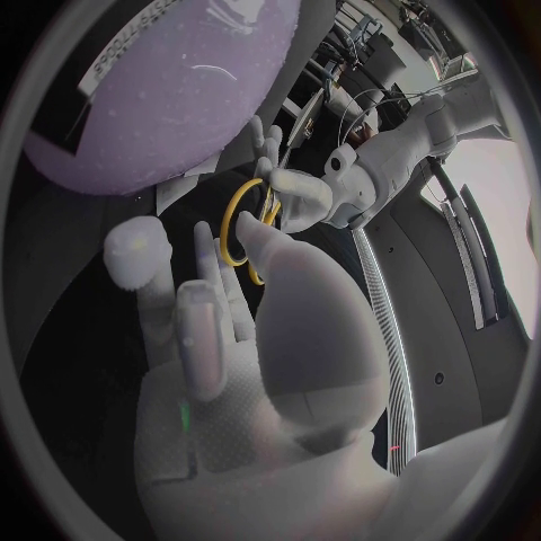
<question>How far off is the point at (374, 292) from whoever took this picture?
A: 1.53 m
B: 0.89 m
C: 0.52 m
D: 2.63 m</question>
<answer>A</answer>
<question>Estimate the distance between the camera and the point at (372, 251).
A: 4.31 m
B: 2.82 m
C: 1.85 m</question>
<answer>C</answer>
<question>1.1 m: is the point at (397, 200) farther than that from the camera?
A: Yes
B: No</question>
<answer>A</answer>
